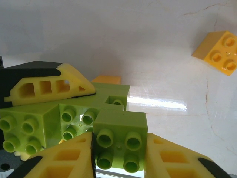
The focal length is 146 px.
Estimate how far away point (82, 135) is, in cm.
8.6
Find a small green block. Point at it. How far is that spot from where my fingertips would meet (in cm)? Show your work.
Where the fingertips would meet: at (119, 141), depth: about 9.4 cm
Small green block: at (120, 143), depth: about 8.5 cm
Forward = object depth - fingertip depth = 8.5 - 9.4 = -0.9 cm
Right of the fingertips: about 0.0 cm
Down from the fingertips: about -0.2 cm
Total distance = sqrt(forward^2 + right^2 + down^2) = sqrt((-0.9)^2 + 0.0^2 + (-0.2)^2) = 0.9 cm
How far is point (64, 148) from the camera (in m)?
0.07
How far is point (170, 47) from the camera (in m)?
0.18
